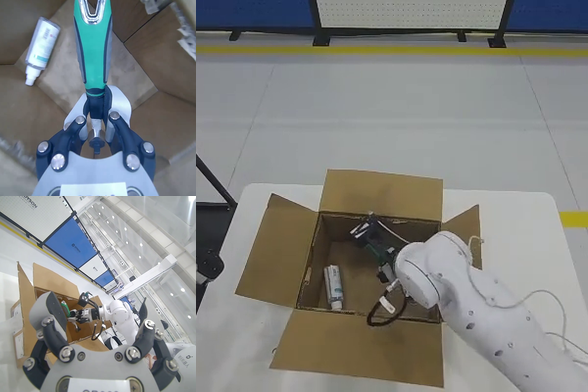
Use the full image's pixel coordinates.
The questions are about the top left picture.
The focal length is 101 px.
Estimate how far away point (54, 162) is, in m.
0.06
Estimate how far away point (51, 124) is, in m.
0.22
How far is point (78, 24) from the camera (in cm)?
6.8
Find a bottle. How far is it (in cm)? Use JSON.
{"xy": [41, 45], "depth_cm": 19.8}
